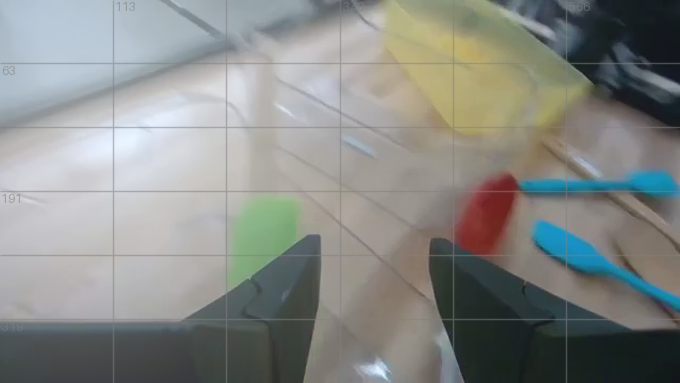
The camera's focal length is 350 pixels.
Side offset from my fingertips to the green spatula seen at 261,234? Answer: Probably 5.7cm left.
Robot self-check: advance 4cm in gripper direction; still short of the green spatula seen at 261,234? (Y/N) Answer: Y
